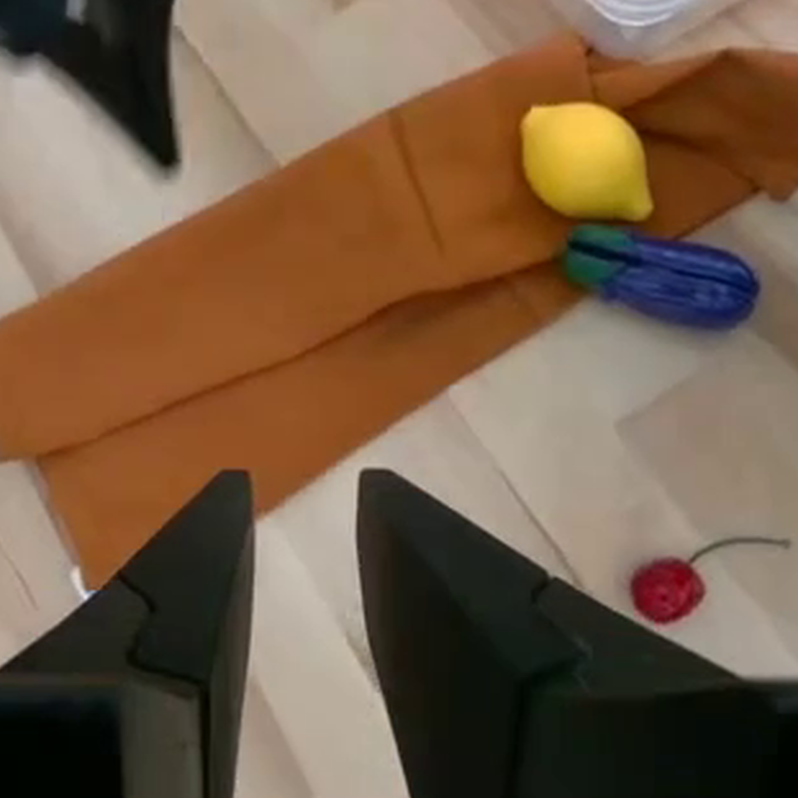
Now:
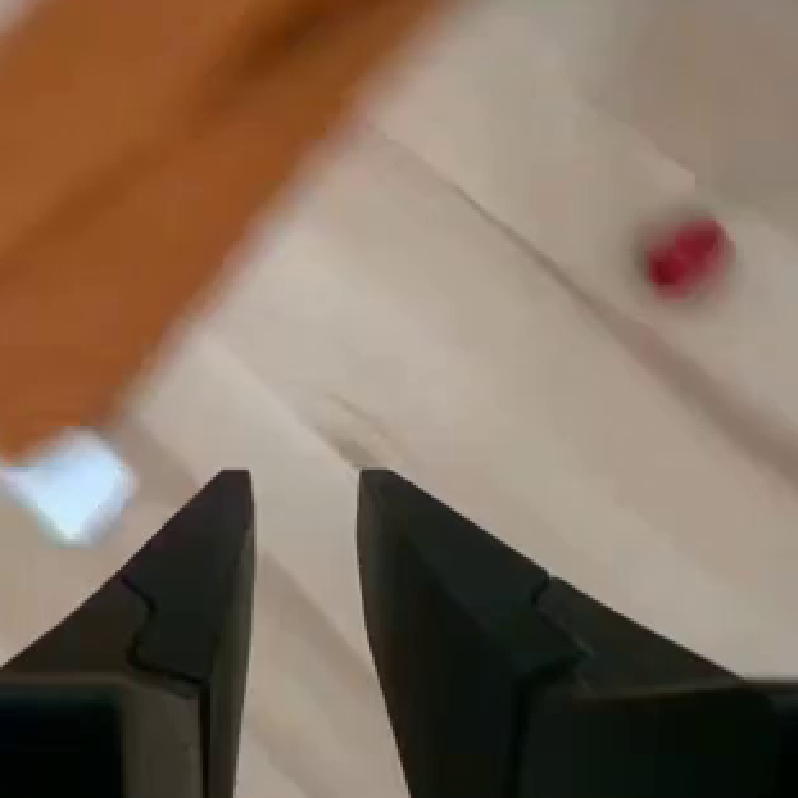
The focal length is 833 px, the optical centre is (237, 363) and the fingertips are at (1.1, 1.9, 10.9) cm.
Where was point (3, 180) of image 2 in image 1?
[146, 351]
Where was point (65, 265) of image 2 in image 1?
[177, 433]
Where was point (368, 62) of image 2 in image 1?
[461, 353]
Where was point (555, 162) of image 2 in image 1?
[583, 475]
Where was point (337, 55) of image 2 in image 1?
[440, 340]
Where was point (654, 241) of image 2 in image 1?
[645, 562]
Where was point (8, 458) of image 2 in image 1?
[87, 573]
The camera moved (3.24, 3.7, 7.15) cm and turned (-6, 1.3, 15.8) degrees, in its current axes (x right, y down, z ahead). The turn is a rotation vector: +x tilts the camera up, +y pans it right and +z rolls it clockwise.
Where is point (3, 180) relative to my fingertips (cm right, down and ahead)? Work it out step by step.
In image 1: (146, 351)
Lens distortion: small
With the camera's turn undone = (146, 351) rotated by (6, -1.3, -15.8) degrees = (115, 292)
Parallax in x = 115 - 3 = 112 px
Pixels from centre = 115 - 237 = -122 px
Depth = (focal length * move right - pixels from centre * move ahead) / parallax = (833 * 3.24 - (-122) * 7.15) / 112 = (2698.92 - (-872.3)) / 112 = 3571.22 / 112 = 31.9 cm
Right of the camera = (x - centre x) * depth / focal length = (3 - 237) * 31.9 / 833 = -9.0 cm
Down from the camera = (y - centre y) * depth / focal length = (180 - 363) * 31.9 / 833 = -7.0 cm
Offset = (right, down, depth) - fingertips = (-9.0, -7.0, 31.9) - (1.1, 1.9, 10.9) = (-10.1, -8.9, 21.0) cm
Is that point where the fingertips would close? no
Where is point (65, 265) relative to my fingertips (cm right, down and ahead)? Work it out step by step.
In image 1: (177, 433)
Lens distortion: small
With the camera's turn undone = (177, 433) rotated by (6, -1.3, -15.8) degrees = (168, 363)
Parallax in x = 168 - 65 = 103 px
Pixels from centre = 168 - 237 = -69 px
Depth = (focal length * move right - pixels from centre * move ahead) / parallax = (833 * 3.24 - (-69) * 7.15) / 103 = (2698.92 - (-493.35)) / 103 = 3192.27 / 103 = 31.0 cm
Right of the camera = (x - centre x) * depth / focal length = (65 - 237) * 31.0 / 833 = -6.4 cm
Down from the camera = (y - centre y) * depth / focal length = (265 - 363) * 31.0 / 833 = -3.6 cm
Offset = (right, down, depth) - fingertips = (-6.4, -3.6, 31.0) - (1.1, 1.9, 10.9) = (-7.5, -5.5, 20.1) cm
Is that point where the fingertips would close? no
